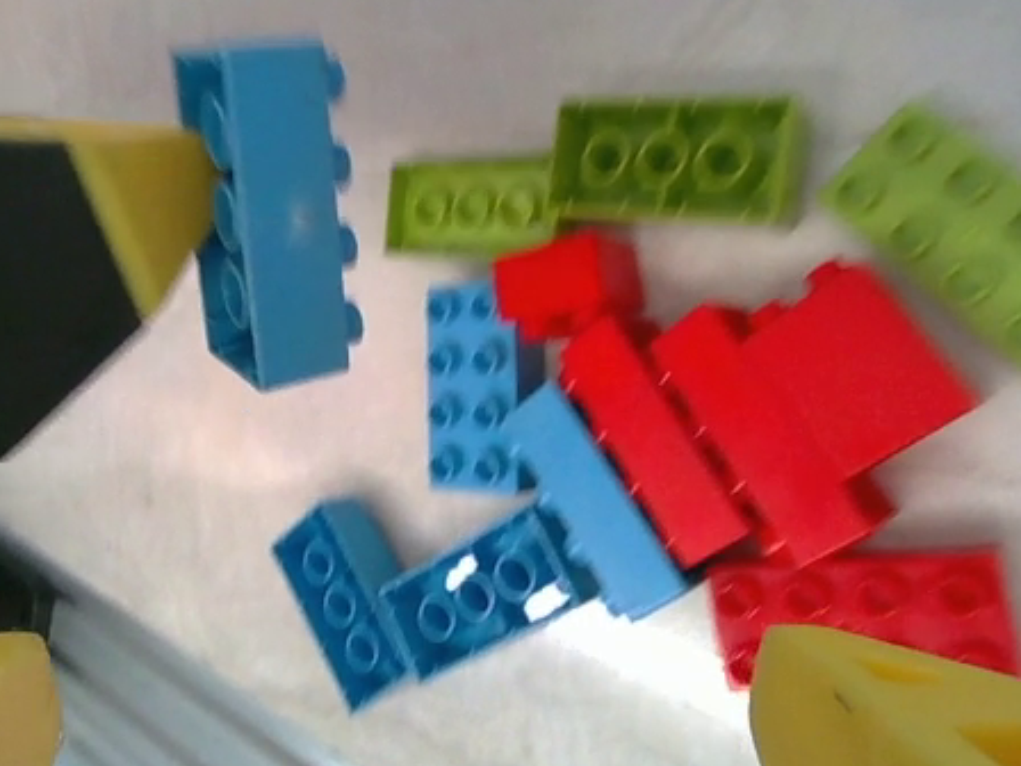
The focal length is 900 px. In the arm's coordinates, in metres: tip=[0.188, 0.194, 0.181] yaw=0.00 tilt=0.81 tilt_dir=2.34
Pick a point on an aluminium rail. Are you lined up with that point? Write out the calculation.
Aluminium rail: pixel (192, 746)
Spot straight below the gripper: (765, 528)
Gap right in the image ≈ -0.244 m
Gap up in the image ≈ -0.109 m
Image right, in the arm's axes = (cos(yaw), sin(yaw)) = (cos(0.00), sin(0.00)) = (1.000, 0.000)
Image up, in the arm's axes = (-sin(yaw), cos(yaw)) = (0.000, 1.000)
Move = gap right · image right + gap up · image up = -0.244 · (1.000, 0.000) + (-0.109) · (0.000, 1.000) = (-0.244, -0.109) m
Target = tip + move = (0.188, 0.194) + (-0.244, -0.109) = (-0.056, 0.085) m
Distance to move = √((-0.244)² + (-0.109)²) = 0.267 m
Lined up (within 0.02 m)? 0.267 ≥ 0.02, so no
